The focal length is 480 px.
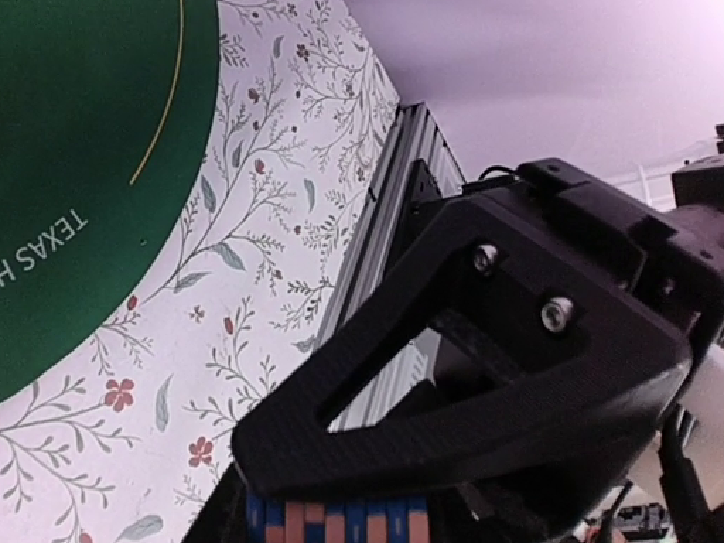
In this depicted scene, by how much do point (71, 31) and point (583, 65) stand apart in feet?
1.940

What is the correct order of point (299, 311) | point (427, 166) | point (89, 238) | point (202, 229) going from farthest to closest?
point (427, 166)
point (299, 311)
point (202, 229)
point (89, 238)

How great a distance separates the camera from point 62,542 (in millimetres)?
170

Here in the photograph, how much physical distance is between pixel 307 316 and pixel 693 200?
266mm

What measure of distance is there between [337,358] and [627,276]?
0.069 metres

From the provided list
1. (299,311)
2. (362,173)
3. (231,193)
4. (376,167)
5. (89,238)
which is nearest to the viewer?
(89,238)

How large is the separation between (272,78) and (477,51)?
33.5 centimetres

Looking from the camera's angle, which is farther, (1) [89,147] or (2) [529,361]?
(1) [89,147]

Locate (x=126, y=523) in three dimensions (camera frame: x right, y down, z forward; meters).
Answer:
(-0.116, 0.130, 0.202)

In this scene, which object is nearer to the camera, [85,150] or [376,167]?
[85,150]

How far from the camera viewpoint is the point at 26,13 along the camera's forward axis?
0.180m

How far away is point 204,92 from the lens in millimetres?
290

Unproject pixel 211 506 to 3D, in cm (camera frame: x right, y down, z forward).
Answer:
(-2.5, 4.1, 7.4)

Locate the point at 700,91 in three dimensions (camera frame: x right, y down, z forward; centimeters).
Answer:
(48.8, -24.5, 53.9)

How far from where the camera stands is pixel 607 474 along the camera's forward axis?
0.098 meters

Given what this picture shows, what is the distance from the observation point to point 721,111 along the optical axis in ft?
1.821

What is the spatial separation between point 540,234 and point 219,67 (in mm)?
278

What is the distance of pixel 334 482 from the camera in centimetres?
7.3

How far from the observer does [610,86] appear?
573 millimetres

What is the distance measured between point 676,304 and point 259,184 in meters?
0.287

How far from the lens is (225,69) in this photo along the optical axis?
312 mm

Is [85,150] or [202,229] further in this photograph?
[202,229]

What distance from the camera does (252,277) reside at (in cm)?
31.1
